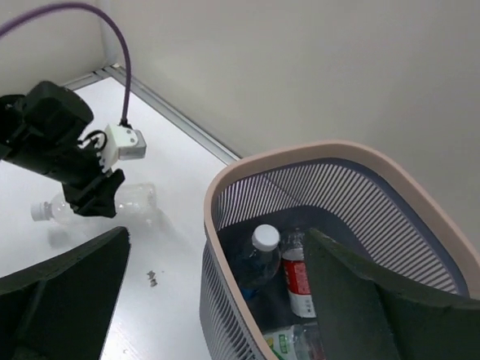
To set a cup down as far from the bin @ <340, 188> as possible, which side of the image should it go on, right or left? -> left
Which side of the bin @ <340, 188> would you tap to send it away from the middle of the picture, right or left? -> left
